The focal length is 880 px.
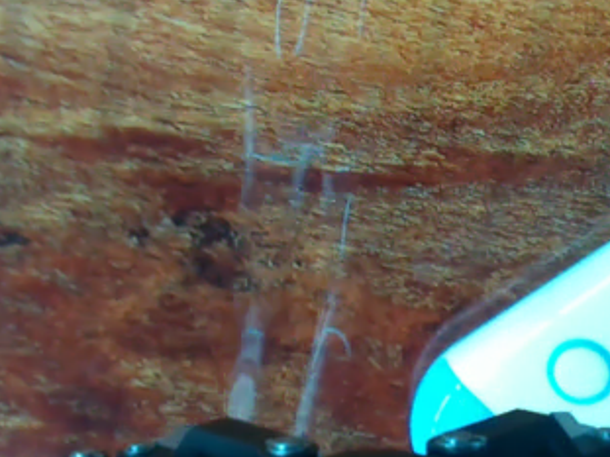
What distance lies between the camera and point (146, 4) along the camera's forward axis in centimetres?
34.2

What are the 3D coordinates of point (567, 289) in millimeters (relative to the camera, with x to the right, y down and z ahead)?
(104, 24, 345)

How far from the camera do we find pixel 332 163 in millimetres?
357

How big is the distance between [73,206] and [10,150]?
0.109ft

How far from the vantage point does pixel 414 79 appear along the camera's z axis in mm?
340

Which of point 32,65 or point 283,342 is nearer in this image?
point 32,65

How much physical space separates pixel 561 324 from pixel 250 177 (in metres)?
0.14

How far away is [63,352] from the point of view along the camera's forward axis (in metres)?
0.40

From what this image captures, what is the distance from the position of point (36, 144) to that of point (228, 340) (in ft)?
0.37

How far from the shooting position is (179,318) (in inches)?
15.38

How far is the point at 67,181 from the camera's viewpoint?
1.223 ft

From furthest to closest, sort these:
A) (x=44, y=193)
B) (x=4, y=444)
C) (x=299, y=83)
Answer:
(x=4, y=444) > (x=44, y=193) > (x=299, y=83)

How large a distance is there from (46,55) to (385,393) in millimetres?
199

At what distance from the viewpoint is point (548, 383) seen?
347mm

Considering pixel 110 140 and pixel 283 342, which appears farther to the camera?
pixel 283 342

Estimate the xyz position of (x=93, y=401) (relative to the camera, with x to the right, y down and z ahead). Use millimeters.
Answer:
(-93, 76, 411)

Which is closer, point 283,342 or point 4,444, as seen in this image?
point 283,342

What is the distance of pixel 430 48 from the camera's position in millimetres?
334

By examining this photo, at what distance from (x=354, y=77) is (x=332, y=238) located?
0.226 feet

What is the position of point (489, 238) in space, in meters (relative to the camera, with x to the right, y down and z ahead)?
(0.076, 0.004, 0.361)

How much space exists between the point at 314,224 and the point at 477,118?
80mm

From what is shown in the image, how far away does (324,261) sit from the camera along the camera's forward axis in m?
0.37

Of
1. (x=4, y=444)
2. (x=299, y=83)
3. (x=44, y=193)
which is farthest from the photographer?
(x=4, y=444)
